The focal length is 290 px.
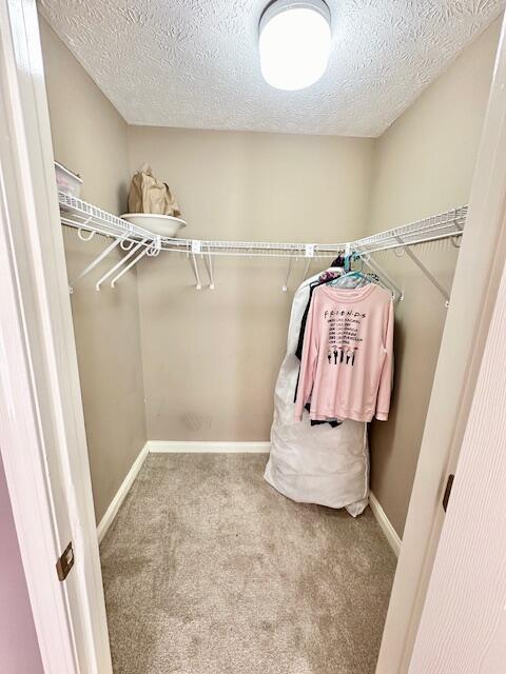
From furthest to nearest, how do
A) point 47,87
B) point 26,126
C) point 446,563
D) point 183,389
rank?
point 183,389 > point 47,87 > point 446,563 > point 26,126

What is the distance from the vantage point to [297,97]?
1.56 meters

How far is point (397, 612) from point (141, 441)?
6.54ft

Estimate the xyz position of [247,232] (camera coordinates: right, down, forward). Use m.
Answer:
(-0.04, -0.75, 2.08)

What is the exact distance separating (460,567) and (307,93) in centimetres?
197

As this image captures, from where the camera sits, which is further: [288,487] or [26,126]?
[288,487]

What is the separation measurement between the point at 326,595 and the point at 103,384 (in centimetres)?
158

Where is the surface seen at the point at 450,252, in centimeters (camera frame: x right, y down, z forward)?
(87, -37, 127)

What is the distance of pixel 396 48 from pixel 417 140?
0.44 m

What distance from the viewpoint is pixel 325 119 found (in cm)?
177

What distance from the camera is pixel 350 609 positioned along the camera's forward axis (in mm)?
1335

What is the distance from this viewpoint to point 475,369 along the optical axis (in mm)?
522

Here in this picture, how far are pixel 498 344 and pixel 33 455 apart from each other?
78 cm

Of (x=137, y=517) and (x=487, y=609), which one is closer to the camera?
(x=487, y=609)

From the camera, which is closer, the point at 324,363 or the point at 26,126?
the point at 26,126

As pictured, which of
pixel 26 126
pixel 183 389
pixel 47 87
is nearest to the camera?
pixel 26 126

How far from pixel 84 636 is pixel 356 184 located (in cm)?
249

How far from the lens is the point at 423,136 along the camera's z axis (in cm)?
148

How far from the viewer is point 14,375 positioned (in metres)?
0.46

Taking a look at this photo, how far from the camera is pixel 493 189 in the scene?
0.49 metres

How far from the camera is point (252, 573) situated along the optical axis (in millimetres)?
1486

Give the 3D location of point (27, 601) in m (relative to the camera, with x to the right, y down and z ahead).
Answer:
(-0.49, 0.57, 0.63)

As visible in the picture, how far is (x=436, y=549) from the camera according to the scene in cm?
61
